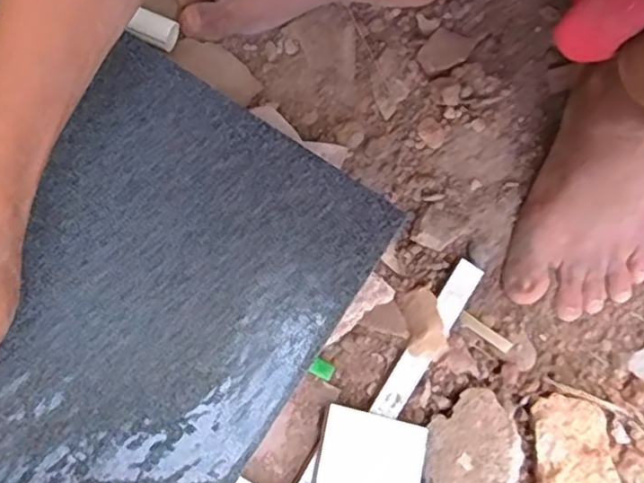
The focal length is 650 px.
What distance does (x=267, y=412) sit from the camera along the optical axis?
36.0 cm

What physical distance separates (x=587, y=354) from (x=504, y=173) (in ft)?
0.473

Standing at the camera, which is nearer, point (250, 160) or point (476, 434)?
point (250, 160)

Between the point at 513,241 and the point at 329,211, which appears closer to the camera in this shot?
the point at 329,211

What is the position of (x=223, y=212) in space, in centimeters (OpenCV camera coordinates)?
(-5.9, -1.7, 38.1)

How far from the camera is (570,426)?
0.484 metres

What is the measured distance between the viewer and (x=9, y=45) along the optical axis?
0.877 feet

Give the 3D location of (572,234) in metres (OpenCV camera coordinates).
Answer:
(0.176, -0.005, 0.515)

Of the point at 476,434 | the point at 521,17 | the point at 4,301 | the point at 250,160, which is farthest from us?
the point at 521,17

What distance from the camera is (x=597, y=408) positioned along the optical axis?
0.494 m

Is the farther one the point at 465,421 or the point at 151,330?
the point at 465,421

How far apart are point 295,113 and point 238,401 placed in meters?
0.244

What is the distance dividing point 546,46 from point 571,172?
12.6 cm

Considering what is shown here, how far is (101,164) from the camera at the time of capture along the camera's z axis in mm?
372

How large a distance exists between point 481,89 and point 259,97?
0.173 meters

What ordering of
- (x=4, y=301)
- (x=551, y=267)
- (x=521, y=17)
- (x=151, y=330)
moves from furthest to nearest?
(x=521, y=17), (x=551, y=267), (x=151, y=330), (x=4, y=301)

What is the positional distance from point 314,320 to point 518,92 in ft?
0.932

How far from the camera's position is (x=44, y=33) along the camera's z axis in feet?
0.891

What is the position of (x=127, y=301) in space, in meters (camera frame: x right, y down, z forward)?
(-0.110, 0.034, 0.355)

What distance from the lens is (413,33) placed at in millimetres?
546

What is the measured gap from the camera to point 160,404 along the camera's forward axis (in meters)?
0.345

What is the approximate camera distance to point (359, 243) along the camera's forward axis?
39.5 centimetres

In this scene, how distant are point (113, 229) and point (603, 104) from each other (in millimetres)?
329
